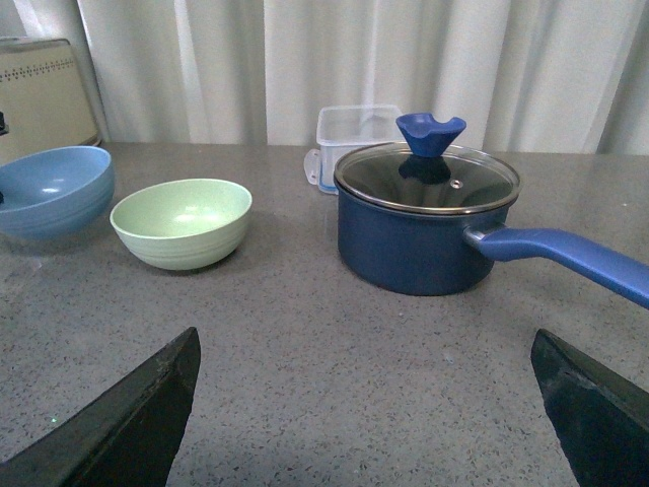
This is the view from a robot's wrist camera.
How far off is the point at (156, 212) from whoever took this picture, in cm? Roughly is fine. That's 43 centimeters.
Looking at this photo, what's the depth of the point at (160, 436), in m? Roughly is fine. That's 0.08 meters.
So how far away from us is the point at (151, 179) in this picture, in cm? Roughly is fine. The camera is 61 centimeters from the point at (151, 179).
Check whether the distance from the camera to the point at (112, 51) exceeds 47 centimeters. Yes.
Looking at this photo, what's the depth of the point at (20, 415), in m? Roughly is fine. About 0.26 meters from the camera.
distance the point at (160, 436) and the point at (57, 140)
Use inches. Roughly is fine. Somewhere around 27 inches.
